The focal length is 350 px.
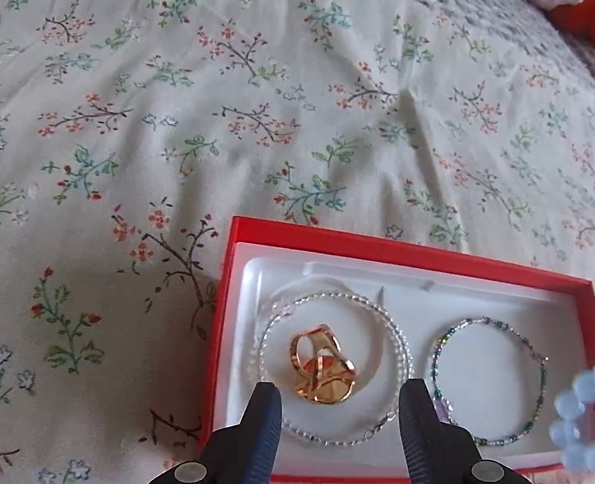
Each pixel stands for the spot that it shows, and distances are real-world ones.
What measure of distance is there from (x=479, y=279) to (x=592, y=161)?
0.325 metres

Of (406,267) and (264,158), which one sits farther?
(264,158)

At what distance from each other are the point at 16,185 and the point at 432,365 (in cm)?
23.4

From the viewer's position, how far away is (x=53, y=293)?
0.171 meters

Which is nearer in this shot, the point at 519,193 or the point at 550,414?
the point at 550,414

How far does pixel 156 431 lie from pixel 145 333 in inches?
1.70

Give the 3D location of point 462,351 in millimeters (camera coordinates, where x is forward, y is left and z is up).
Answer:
(166, -72, -48)

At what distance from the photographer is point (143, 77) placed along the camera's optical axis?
0.892 ft

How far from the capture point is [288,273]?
16.8 centimetres

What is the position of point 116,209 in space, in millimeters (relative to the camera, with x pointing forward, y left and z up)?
(201, 95, 18)

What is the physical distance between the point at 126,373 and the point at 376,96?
0.277 m

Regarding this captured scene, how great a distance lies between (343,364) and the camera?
152 mm

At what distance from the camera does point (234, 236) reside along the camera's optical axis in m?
0.154

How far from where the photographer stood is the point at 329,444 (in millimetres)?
137

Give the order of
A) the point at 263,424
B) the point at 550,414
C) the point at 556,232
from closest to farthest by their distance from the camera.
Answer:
the point at 263,424 < the point at 550,414 < the point at 556,232

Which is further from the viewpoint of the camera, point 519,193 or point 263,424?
point 519,193

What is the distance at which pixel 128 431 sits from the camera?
0.148 m

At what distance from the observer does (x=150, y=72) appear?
279mm

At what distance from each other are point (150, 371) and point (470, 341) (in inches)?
5.58

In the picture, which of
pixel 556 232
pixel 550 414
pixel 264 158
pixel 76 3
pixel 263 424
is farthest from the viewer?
pixel 76 3

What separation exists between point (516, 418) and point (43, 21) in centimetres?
47.1

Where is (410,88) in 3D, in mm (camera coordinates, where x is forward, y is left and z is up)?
(342, -97, 139)

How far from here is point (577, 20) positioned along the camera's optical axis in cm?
55.6
